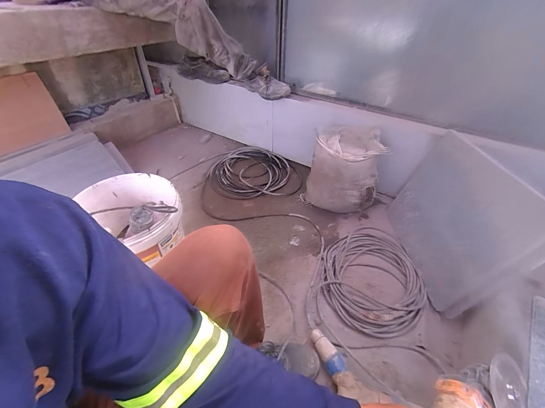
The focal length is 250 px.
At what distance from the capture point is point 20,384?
15.6 cm

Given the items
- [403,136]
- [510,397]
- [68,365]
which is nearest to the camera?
[68,365]

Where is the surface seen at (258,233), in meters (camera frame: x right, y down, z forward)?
(-0.058, 0.125, 1.038)

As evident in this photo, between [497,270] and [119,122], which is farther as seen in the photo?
[119,122]

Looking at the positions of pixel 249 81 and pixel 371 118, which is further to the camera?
pixel 249 81

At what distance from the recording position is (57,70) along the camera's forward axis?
3.906 ft

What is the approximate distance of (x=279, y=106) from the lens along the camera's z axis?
1.26 meters

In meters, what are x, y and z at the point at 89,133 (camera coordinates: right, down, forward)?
(-0.957, -0.371, 1.279)

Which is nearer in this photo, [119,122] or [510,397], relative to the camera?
[510,397]

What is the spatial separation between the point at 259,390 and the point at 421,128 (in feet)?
3.55

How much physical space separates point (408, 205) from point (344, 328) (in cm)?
55.3

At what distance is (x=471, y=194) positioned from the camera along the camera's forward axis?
0.75m

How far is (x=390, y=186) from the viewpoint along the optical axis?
1170 mm

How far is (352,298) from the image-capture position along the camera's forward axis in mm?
822

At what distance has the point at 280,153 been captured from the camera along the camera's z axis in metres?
1.51

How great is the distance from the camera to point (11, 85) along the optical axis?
3.573 ft

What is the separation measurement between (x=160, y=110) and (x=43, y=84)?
0.58 m

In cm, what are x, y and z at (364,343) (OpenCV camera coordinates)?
(26.9, 41.0, 72.9)

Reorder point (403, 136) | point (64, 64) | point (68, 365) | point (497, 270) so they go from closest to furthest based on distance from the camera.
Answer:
1. point (68, 365)
2. point (497, 270)
3. point (403, 136)
4. point (64, 64)

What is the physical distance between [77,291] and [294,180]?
1155 mm

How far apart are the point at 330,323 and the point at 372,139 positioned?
72.1 centimetres

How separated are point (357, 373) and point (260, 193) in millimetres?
809

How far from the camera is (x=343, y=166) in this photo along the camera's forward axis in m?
1.01
